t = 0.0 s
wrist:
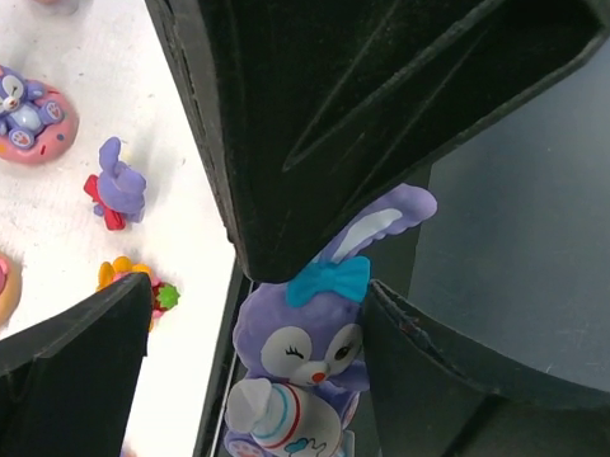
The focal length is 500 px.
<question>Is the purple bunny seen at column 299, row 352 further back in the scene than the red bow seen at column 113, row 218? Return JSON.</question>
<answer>{"result": false}</answer>
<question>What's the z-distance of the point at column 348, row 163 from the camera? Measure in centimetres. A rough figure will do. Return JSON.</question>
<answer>{"result_cm": 9}</answer>
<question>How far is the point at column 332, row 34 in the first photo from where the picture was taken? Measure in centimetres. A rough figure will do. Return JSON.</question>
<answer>{"result_cm": 7}</answer>
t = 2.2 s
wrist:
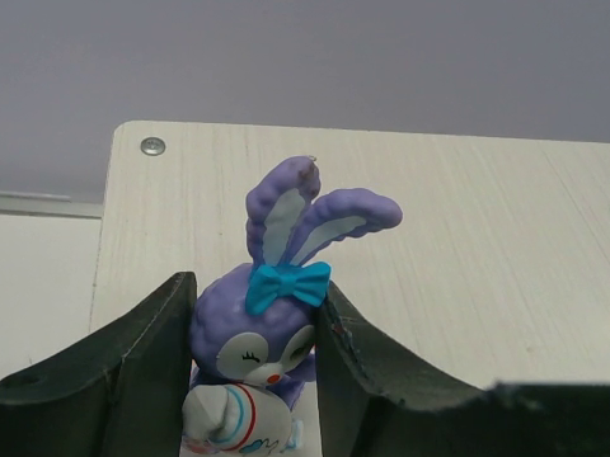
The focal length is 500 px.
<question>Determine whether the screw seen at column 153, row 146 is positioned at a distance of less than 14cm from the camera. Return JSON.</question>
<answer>{"result": false}</answer>
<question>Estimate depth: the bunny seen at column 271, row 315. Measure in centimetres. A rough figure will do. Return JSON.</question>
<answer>{"result_cm": 12}</answer>
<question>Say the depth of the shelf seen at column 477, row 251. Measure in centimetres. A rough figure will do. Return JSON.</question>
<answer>{"result_cm": 24}</answer>
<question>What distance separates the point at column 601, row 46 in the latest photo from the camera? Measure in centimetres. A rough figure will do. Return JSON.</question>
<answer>{"result_cm": 52}</answer>
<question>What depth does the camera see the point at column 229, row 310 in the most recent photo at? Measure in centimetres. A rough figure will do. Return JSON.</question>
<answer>{"result_cm": 12}</answer>
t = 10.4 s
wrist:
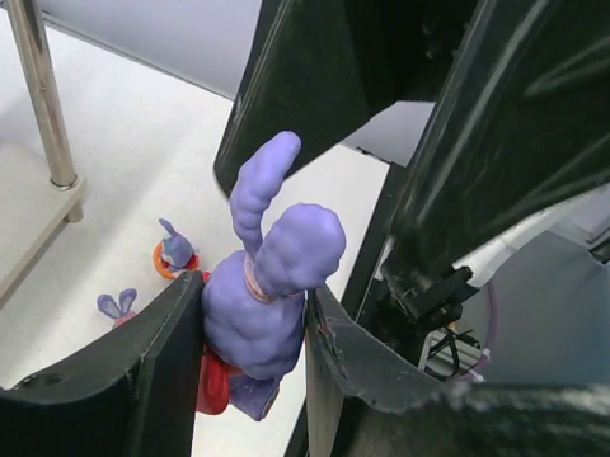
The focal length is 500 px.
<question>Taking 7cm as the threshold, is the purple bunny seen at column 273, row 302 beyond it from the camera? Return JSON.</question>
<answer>{"result": true}</answer>
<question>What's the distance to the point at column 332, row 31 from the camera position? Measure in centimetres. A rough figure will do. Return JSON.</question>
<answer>{"result_cm": 15}</answer>
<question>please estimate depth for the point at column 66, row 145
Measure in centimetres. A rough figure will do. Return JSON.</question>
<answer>{"result_cm": 49}</answer>
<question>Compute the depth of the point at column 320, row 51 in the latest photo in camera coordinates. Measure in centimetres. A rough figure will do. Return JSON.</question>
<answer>{"result_cm": 15}</answer>
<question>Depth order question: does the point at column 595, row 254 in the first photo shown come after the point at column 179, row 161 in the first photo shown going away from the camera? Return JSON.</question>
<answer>{"result": true}</answer>
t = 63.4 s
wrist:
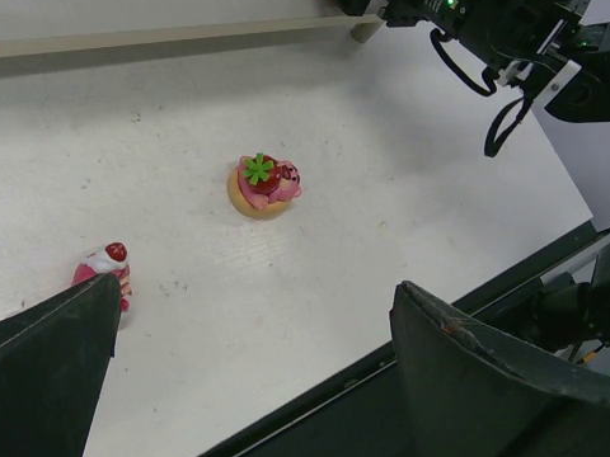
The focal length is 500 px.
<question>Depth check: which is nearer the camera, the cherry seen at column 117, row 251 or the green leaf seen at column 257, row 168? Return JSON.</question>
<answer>{"result": "cherry"}</answer>
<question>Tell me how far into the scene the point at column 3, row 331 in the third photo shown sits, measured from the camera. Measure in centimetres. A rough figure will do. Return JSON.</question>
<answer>{"result_cm": 49}</answer>
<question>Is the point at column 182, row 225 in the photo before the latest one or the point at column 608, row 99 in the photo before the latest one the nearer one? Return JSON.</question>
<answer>{"result": "point at column 608, row 99 in the photo before the latest one"}</answer>
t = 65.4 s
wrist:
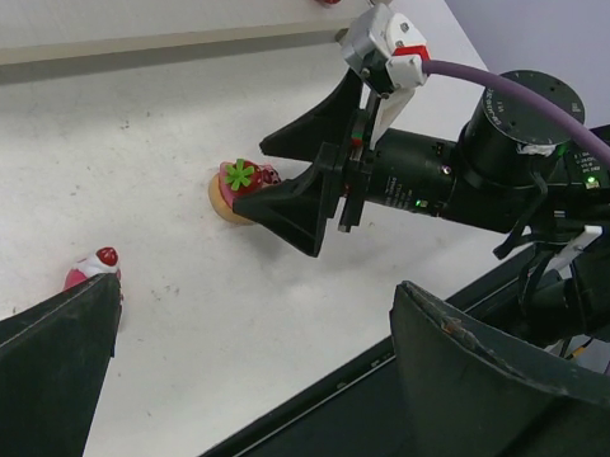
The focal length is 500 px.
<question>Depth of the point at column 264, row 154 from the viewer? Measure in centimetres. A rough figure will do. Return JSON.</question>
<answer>{"result_cm": 44}</answer>
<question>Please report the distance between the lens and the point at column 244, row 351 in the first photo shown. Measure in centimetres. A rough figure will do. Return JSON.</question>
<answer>{"result_cm": 13}</answer>
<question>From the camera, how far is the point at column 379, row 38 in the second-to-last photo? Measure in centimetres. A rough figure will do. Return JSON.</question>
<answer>{"result_cm": 65}</answer>
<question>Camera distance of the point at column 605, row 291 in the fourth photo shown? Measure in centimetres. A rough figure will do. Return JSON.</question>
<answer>{"result_cm": 49}</answer>
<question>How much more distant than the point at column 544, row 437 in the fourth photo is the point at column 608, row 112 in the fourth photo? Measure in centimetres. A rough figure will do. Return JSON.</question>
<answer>{"result_cm": 32}</answer>
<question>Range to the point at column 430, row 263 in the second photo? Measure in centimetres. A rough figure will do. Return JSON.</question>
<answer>{"result_cm": 23}</answer>
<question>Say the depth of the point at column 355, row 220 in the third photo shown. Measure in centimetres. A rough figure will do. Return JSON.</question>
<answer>{"result_cm": 69}</answer>
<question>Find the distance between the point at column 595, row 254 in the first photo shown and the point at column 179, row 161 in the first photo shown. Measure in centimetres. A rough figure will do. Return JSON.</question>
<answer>{"result_cm": 42}</answer>
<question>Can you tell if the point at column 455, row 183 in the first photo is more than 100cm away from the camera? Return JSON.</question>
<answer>{"result": false}</answer>
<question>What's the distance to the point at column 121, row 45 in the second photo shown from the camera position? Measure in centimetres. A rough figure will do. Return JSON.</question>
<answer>{"result_cm": 47}</answer>
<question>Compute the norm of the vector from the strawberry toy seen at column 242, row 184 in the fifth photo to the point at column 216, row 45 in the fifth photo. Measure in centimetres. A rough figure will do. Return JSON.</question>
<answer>{"result_cm": 19}</answer>
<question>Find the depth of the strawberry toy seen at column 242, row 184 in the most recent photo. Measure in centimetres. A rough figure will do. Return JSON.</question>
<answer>{"result_cm": 40}</answer>
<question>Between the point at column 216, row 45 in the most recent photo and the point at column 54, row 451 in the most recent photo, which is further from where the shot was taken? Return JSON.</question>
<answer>{"result": "point at column 216, row 45 in the most recent photo"}</answer>
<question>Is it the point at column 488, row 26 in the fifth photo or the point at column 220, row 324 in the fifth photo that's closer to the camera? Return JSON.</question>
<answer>{"result": "point at column 220, row 324 in the fifth photo"}</answer>
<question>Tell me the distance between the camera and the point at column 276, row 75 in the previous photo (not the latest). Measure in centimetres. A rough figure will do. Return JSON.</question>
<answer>{"result_cm": 52}</answer>
